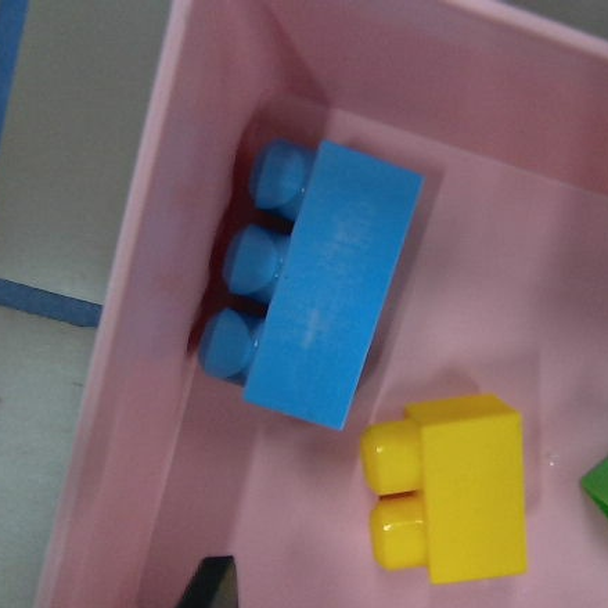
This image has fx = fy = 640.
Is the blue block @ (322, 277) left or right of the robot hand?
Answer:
I'd say left.
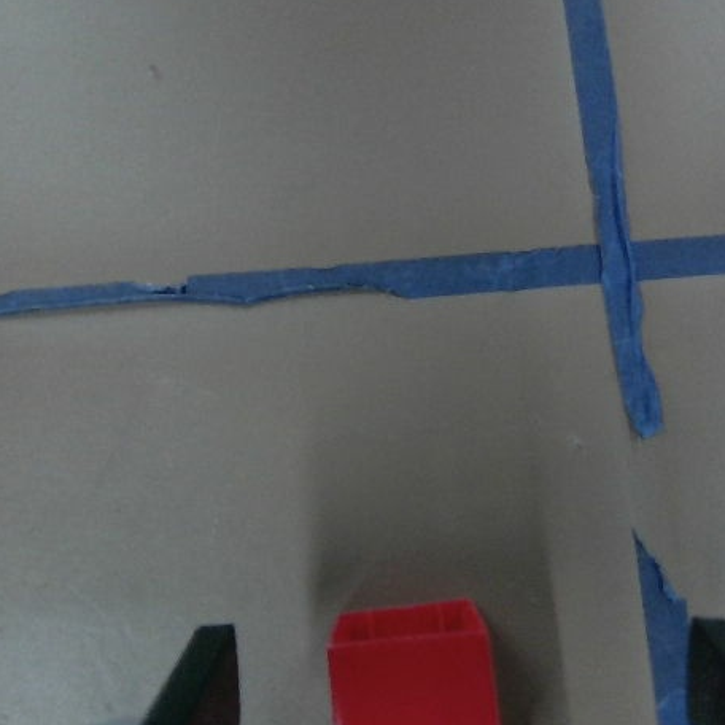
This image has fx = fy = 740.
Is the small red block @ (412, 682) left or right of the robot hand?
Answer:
I'd say left.
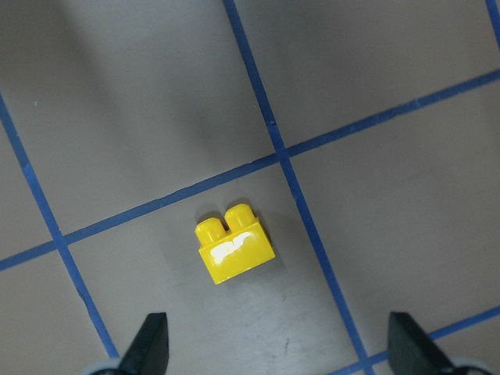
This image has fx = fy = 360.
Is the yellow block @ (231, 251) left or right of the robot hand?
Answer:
I'd say left.
